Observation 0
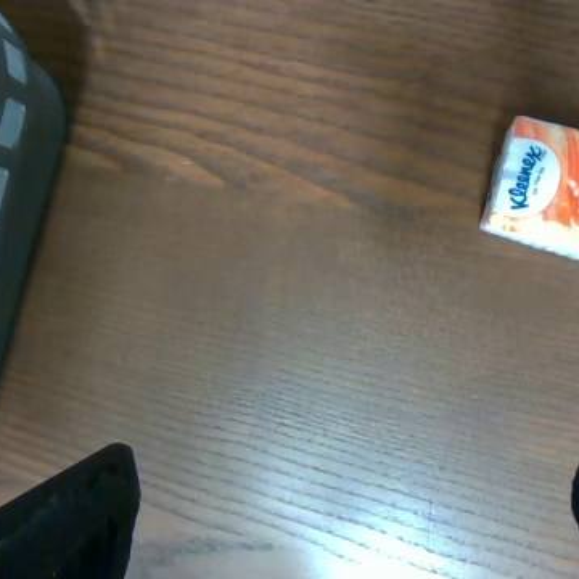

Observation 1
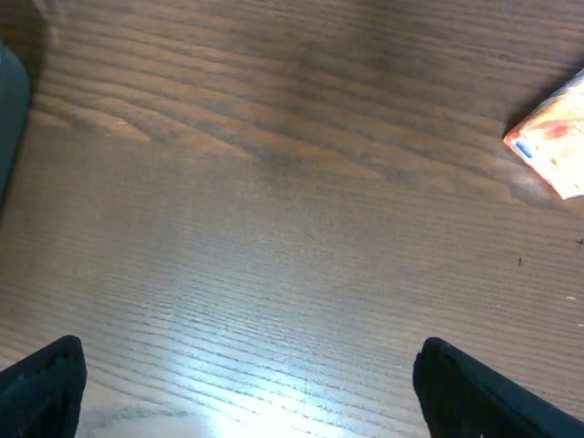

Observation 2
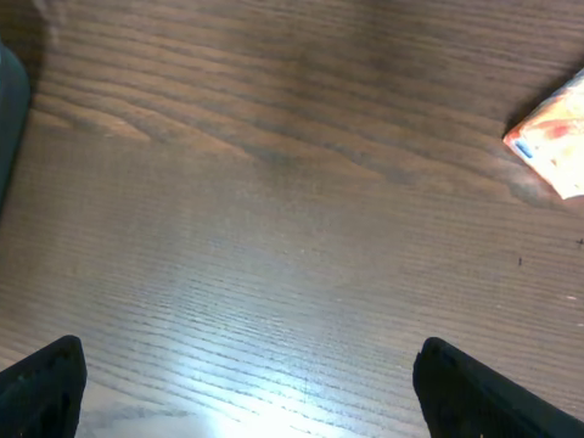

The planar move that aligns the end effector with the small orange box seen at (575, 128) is 7.5 inches right and 0.8 inches up.
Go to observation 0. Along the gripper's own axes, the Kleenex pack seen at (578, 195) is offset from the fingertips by 3.9 inches right, 0.3 inches up and 6.1 inches forward.
